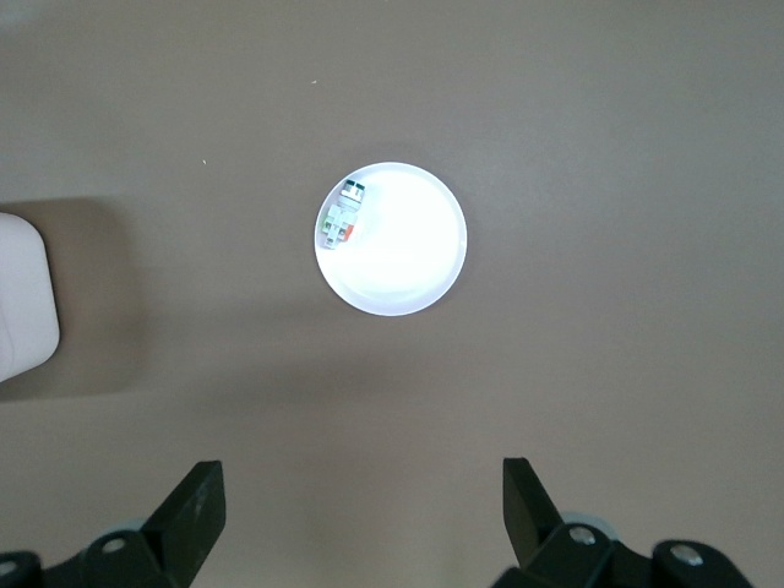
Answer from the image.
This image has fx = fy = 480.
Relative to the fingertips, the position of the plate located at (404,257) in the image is higher.
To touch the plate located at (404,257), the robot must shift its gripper 1.1 in right, 2.2 in up and 17.2 in forward.
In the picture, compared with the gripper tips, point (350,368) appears higher.
